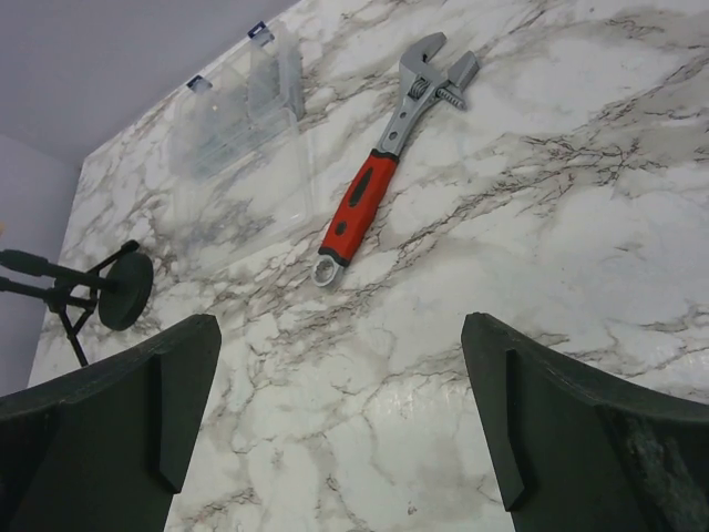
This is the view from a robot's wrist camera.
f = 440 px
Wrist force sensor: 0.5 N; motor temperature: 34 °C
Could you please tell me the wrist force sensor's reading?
0.5 N
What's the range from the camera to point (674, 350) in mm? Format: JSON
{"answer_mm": 238}
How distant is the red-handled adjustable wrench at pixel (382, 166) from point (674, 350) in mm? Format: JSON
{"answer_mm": 250}
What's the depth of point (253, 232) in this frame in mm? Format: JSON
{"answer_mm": 482}
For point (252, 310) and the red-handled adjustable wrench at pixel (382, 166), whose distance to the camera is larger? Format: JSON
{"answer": "point (252, 310)"}
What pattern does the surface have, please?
Grey marble-like veins on white
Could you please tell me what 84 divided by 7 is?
84 divided by 7 is 12.
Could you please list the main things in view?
Adjustable wrench, clear plastic container, black stand-like object, gripper fingers
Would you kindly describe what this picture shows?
A robot gripper's dark fingers are over a marble-patterned surface holding a red and black handled adjustable wrench, a clear plastic container and a black object with a round disc.
